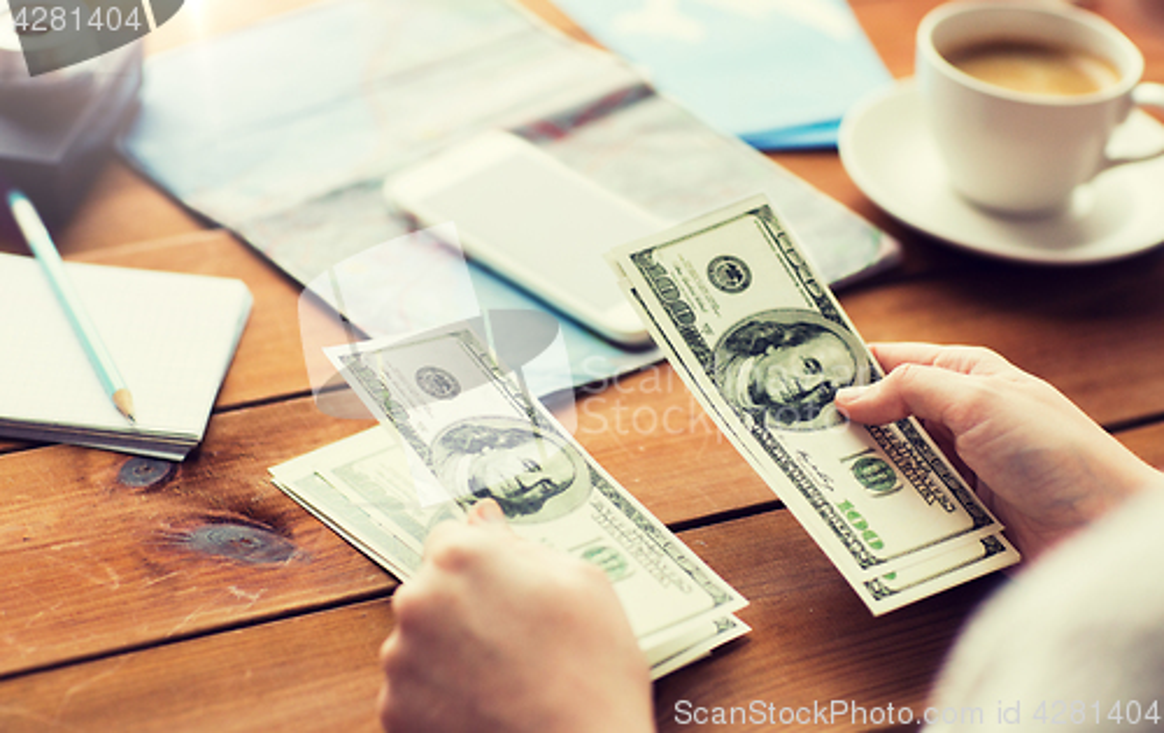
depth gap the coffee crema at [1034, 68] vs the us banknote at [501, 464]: 0.122 m
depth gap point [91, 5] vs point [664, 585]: 0.124 m
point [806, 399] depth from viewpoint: 0.393 m
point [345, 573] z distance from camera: 0.359 m
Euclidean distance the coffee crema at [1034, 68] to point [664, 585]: 0.277 m
